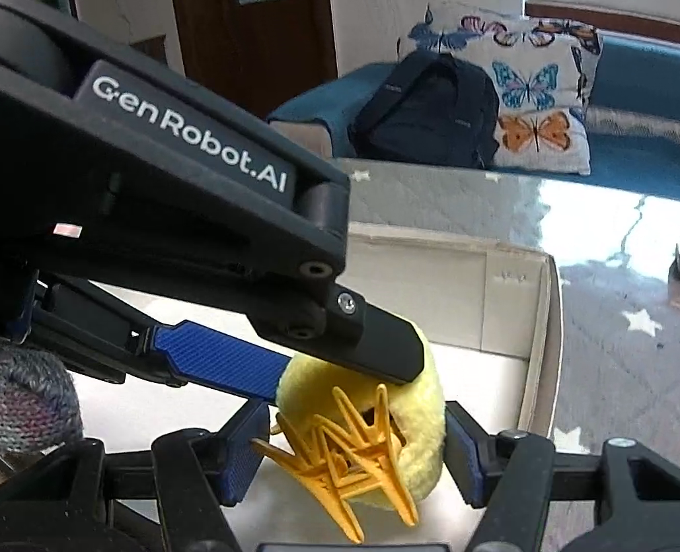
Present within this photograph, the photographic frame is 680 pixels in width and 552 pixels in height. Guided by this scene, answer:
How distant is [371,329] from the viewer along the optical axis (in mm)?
124

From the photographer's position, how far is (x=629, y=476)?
0.071 meters

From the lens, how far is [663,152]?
133.8 cm

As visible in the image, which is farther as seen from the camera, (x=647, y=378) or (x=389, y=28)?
(x=389, y=28)

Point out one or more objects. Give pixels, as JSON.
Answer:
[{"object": "box wall", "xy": [540, 336]}]

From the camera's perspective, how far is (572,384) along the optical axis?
0.251 meters

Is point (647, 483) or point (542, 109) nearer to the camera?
point (647, 483)

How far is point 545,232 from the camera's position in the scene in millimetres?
398

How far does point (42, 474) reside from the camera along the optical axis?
74 mm

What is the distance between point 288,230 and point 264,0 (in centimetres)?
248.6

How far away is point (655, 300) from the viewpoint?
30.8 cm

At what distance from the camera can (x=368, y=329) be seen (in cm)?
12.3

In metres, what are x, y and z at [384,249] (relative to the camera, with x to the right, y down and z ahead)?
(0.024, -0.014, 0.262)

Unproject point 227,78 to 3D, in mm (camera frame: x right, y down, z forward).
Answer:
(-605, -1062, 2429)

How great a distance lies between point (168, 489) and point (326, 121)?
4.127 feet

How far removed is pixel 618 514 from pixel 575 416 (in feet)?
0.648

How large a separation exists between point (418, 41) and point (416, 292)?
1.492 meters

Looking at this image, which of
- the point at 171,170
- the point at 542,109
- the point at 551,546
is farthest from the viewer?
the point at 542,109
